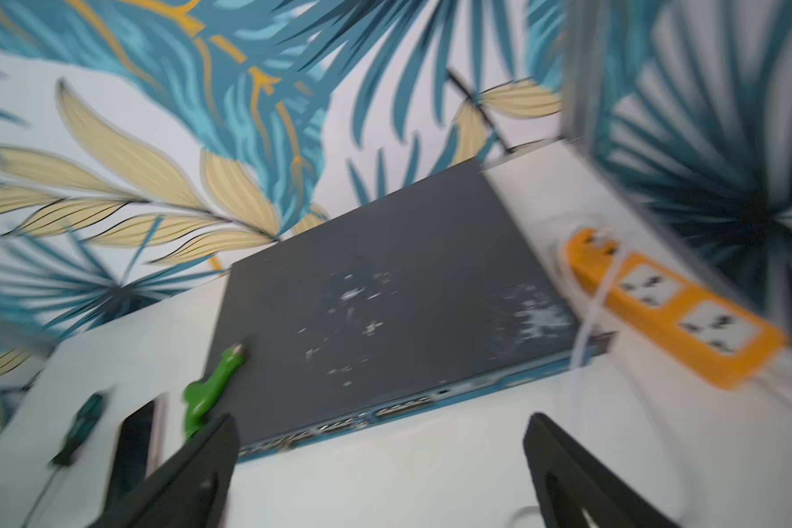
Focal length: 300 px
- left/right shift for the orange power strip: Right 26 centimeters
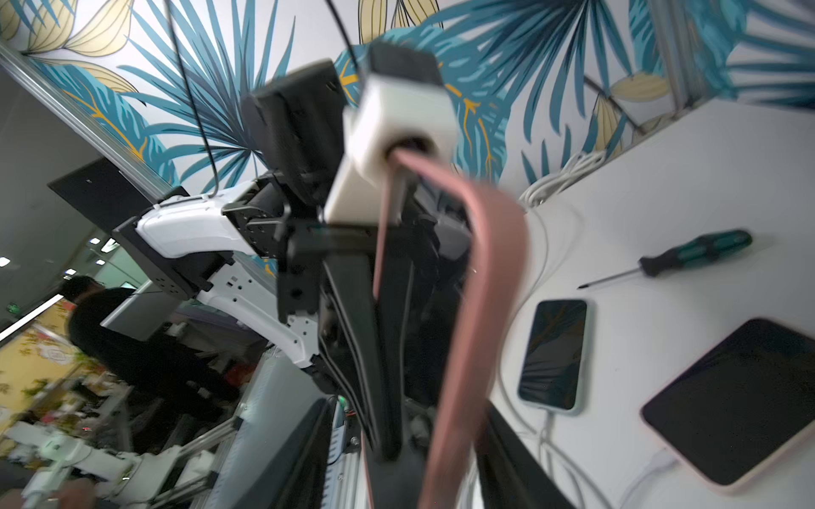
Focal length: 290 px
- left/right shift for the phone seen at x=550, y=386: Right 18 centimeters
